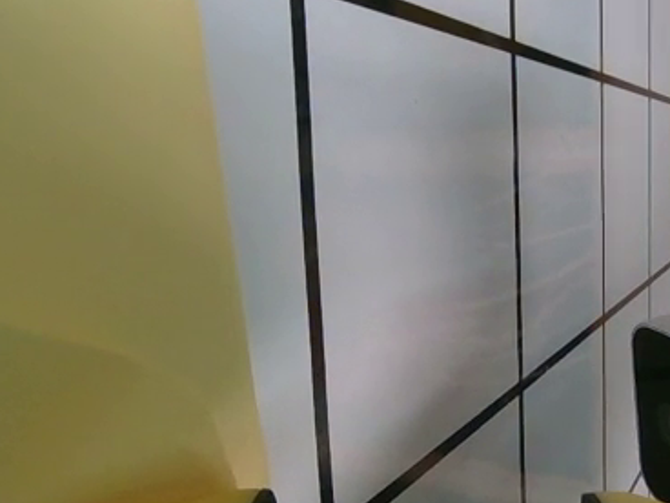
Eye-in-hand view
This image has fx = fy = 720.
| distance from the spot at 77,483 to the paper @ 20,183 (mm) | 35 |
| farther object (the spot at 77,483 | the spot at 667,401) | spot at 667,401 |
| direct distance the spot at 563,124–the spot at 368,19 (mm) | 127 |
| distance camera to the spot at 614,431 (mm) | 316 |
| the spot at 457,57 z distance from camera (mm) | 173 |
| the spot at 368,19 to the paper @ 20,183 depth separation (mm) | 59 |
